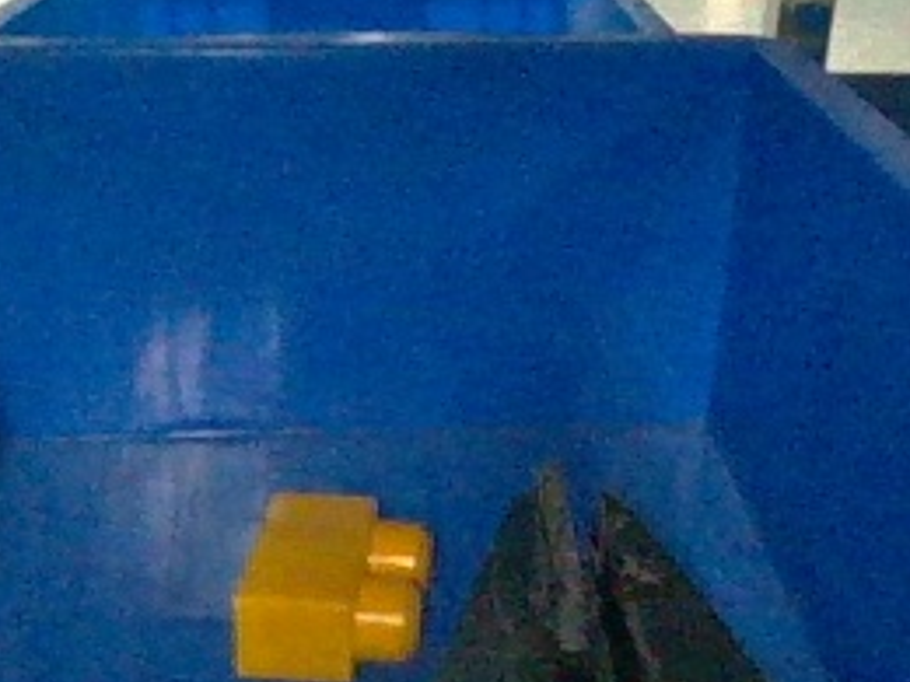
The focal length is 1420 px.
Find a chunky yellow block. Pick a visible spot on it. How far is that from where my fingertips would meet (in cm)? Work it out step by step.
Where the fingertips would meet: at (554, 552), depth ≈ 10.0 cm
Chunky yellow block: at (327, 603), depth ≈ 45.0 cm
Ahead = object depth - fingertip depth = 45.0 - 10.0 = 35.0 cm
Right of the fingertips ≈ -4.2 cm
Down from the fingertips ≈ 9.5 cm
Distance = √(ahead² + right² + down²) = √(35.0² + (-4.2)² + 9.5²) = 36.5 cm
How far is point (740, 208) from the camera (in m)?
0.565
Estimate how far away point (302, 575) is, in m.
0.462
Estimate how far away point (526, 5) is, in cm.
96.3
